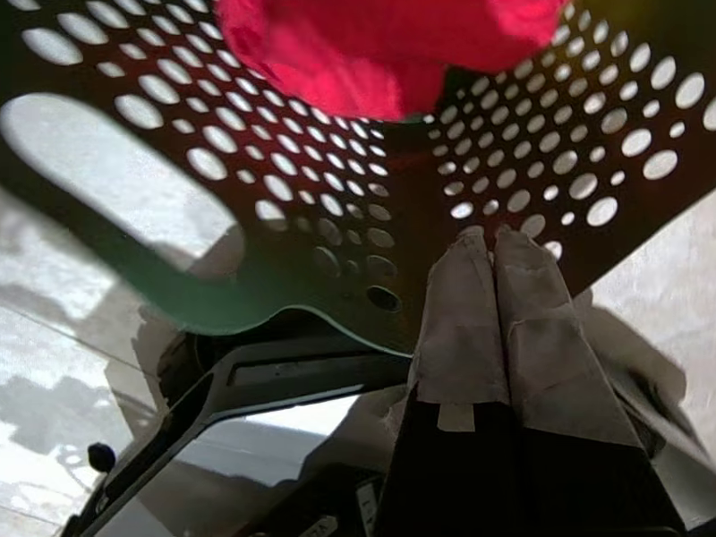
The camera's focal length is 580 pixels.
Checking: how far is the point at (79, 377) from my camera right now? A rough figure will do. Use a full sentence.
The estimated depth of the point at (79, 377) from the camera is 70 cm.
Ranking the point at (707, 283) and the point at (60, 117) by distance from the camera, which comes out farther? Use a full sentence.
Of the two, the point at (707, 283) and the point at (60, 117), the farther is the point at (707, 283).
What's the camera depth reading for the point at (28, 352)? A rough figure will do. Tell me briefly.
The camera depth at the point at (28, 352) is 69 cm.
I want to know how far the point at (70, 338) is from the camera. A rough figure will do. Tell me briefly.
The point at (70, 338) sits 68 cm from the camera.
